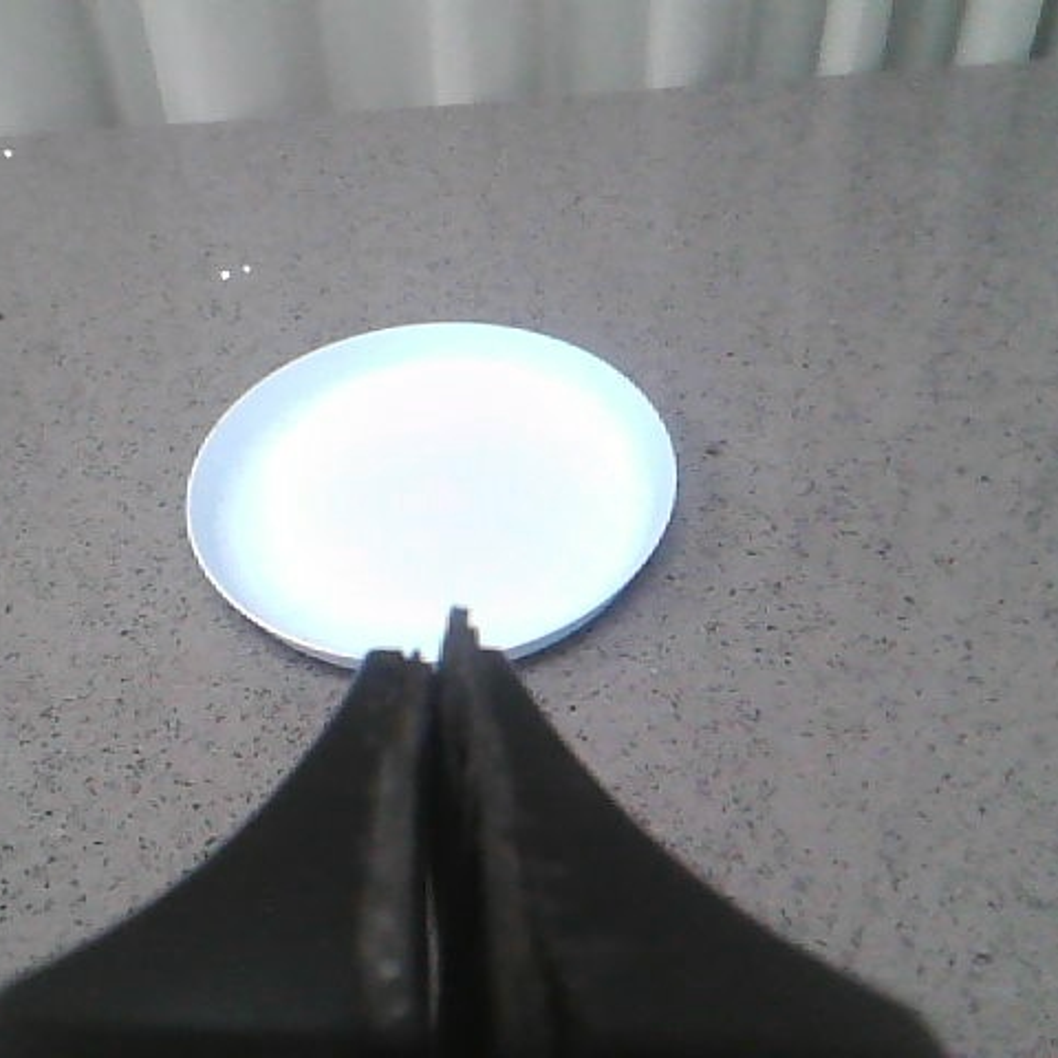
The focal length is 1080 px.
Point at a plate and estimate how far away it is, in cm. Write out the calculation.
Location: (411, 472)
Endpoints: (189, 508), (675, 476)
Apparent size = √((675 − 189)² + (508 − 476)²) = 487 px
Physical size ≈ 18.2 cm
Distance from the camera = focal length × physical size ÷ apparent size = 1080 × 18.2 ÷ 487 = 40.4 cm
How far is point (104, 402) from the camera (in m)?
0.490
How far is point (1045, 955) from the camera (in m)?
0.282
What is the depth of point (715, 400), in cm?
45.3
